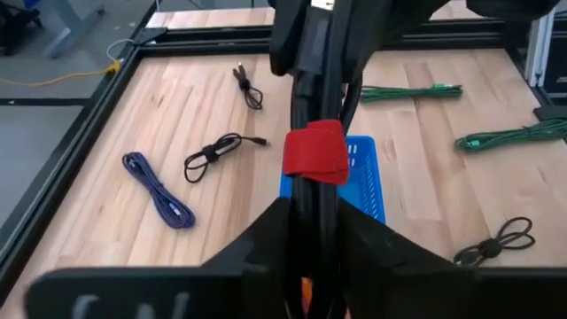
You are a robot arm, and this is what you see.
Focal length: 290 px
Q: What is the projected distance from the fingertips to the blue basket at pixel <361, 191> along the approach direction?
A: Around 246 mm forward.
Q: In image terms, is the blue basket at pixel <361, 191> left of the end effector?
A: No.
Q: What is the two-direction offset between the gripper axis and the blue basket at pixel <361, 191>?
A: It's 88 mm right and 110 mm down.
